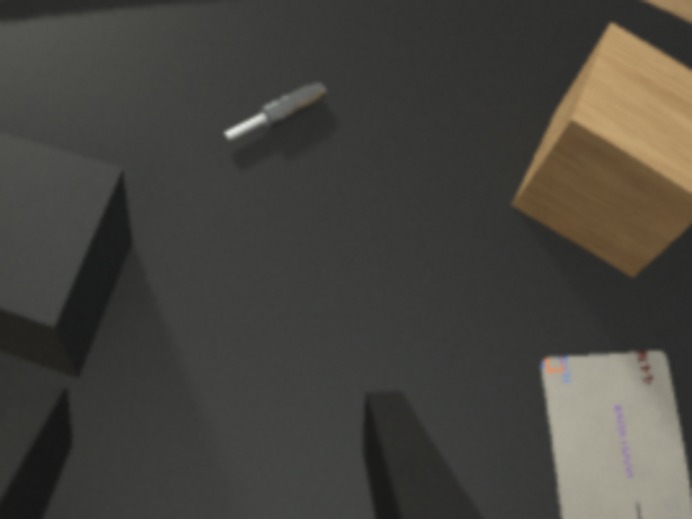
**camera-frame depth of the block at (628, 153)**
The block at (628, 153) sits about 240 mm away.

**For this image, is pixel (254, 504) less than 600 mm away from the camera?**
Yes

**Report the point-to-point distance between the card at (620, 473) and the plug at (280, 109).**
About 182 mm.

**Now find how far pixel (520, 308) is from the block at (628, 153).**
They're about 68 mm apart.

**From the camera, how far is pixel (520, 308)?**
Its depth is about 272 mm.

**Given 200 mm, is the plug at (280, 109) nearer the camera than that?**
No

